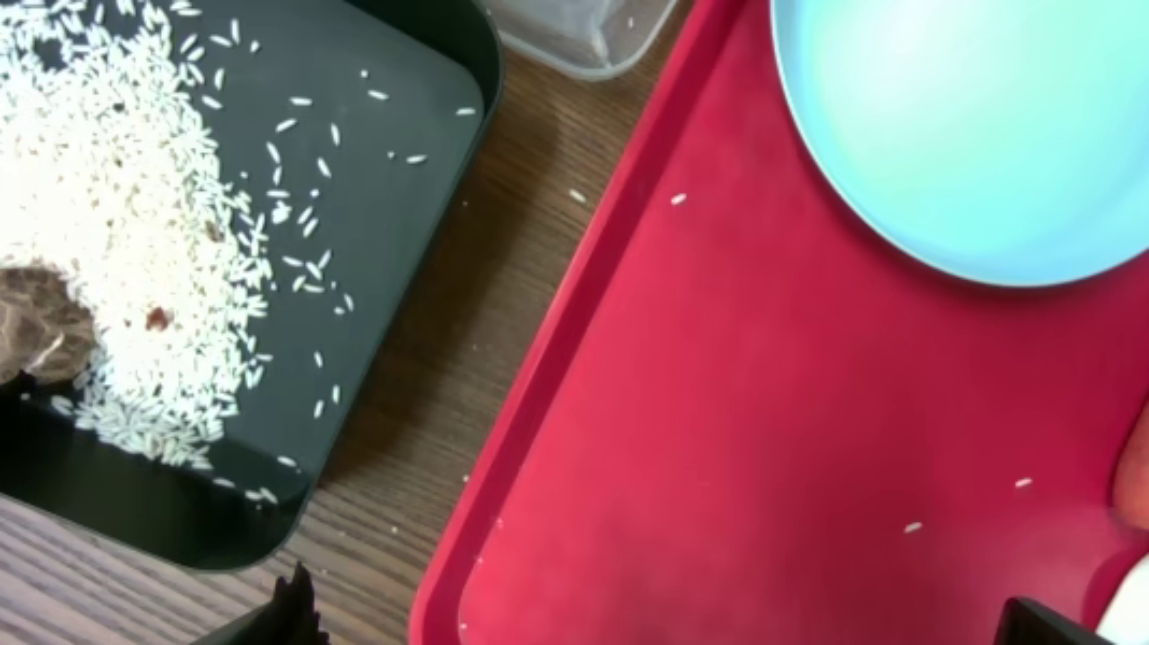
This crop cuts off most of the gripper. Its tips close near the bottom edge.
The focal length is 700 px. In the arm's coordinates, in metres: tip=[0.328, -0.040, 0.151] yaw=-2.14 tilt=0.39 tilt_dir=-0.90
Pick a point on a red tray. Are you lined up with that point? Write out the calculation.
Red tray: pixel (790, 396)
Spot straight below the gripper: (598, 441)
Error right in the picture ≈ 0.072 m
Error up in the picture ≈ 0.016 m
Picture right, in the arm's axes = (cos(yaw), sin(yaw)) = (cos(-2.14), sin(-2.14)) = (-0.539, -0.842)
Picture up, in the arm's axes = (-sin(yaw), cos(yaw)) = (0.842, -0.539)
Move = error right · picture right + error up · picture up = 0.072 · (-0.539, -0.842) + 0.016 · (0.842, -0.539) = (-0.025, -0.069) m
Goal = tip + move = (0.328, -0.040) + (-0.025, -0.069) = (0.303, -0.109) m
Length of the move = √((-0.025)² + (-0.069)²) = 0.073 m
Lined up (within 0.02 m)? 0.073 ≥ 0.02, so no
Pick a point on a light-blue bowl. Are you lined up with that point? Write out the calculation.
Light-blue bowl: pixel (1025, 127)
Spot straight below the gripper: (598, 441)
Error right in the picture ≈ 0.158 m
Error up in the picture ≈ 0.117 m
Picture right, in the arm's axes = (cos(yaw), sin(yaw)) = (cos(-2.14), sin(-2.14)) = (-0.539, -0.842)
Picture up, in the arm's axes = (-sin(yaw), cos(yaw)) = (0.842, -0.539)
Move = error right · picture right + error up · picture up = 0.158 · (-0.539, -0.842) + 0.117 · (0.842, -0.539) = (0.013, -0.196) m
Goal = tip + move = (0.328, -0.040) + (0.013, -0.196) = (0.341, -0.236) m
Length of the move = √(0.013² + (-0.196)²) = 0.196 m
Lined up (within 0.02 m)? 0.196 ≥ 0.02, so no
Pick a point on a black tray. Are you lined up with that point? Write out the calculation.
Black tray: pixel (422, 44)
Spot straight below the gripper: (598, 441)
Error right in the picture ≈ -0.059 m
Error up in the picture ≈ 0.135 m
Picture right, in the arm's axes = (cos(yaw), sin(yaw)) = (cos(-2.14), sin(-2.14)) = (-0.539, -0.842)
Picture up, in the arm's axes = (-sin(yaw), cos(yaw)) = (0.842, -0.539)
Move = error right · picture right + error up · picture up = -0.059 · (-0.539, -0.842) + 0.135 · (0.842, -0.539) = (0.145, -0.023) m
Goal = tip + move = (0.328, -0.040) + (0.145, -0.023) = (0.473, -0.063) m
Length of the move = √(0.145² + (-0.023)²) = 0.147 m
Lined up (within 0.02 m)? 0.147 ≥ 0.02, so no
